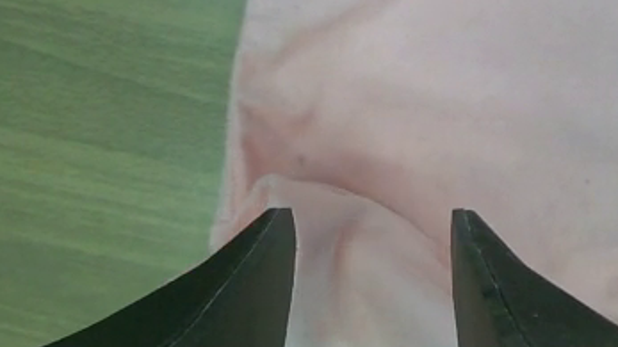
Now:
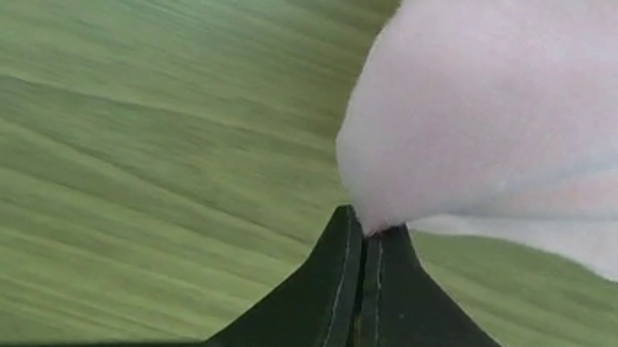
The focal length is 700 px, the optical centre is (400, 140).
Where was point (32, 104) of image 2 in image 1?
out of view
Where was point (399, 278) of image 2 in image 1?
on the gripper
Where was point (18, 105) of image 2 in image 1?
out of view
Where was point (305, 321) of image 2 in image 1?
on the gripper
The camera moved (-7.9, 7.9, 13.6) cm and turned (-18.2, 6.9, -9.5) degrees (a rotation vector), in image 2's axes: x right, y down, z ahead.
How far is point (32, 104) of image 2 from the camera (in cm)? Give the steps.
Same point in image 1: out of view, so can't triangulate
Depth ≈ 18.6 cm
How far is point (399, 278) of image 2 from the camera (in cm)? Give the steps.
Same point in image 1: it moves with the camera, so can't triangulate
Depth ≈ 10.4 cm
